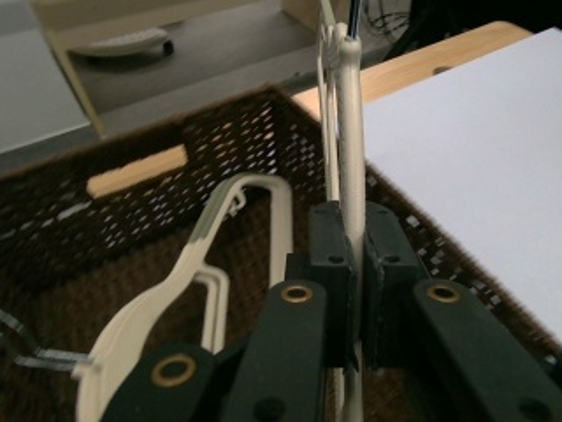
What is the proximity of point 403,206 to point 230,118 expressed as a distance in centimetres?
17.3

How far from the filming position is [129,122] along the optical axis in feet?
4.922

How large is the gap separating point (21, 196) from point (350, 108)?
282 mm

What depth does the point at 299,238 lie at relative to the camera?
36.7cm

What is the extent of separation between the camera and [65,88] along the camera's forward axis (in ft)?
4.156

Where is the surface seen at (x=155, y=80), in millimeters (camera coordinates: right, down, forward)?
(-538, -565, 1684)

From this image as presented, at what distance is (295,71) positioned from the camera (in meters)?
1.703

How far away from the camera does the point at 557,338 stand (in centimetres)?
29.6

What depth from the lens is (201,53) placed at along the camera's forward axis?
1.823 meters

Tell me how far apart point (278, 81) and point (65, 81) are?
31.20 inches

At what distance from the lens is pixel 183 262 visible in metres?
0.286

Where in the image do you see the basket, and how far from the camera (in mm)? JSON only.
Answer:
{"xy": [43, 238], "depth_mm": 316}

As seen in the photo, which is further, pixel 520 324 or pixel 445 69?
pixel 445 69

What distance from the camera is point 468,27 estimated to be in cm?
138.3

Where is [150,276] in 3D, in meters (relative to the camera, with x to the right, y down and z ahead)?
(-0.115, 0.059, 0.348)

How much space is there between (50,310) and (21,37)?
1113 mm

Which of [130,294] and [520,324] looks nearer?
[520,324]

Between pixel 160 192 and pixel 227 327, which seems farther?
pixel 160 192
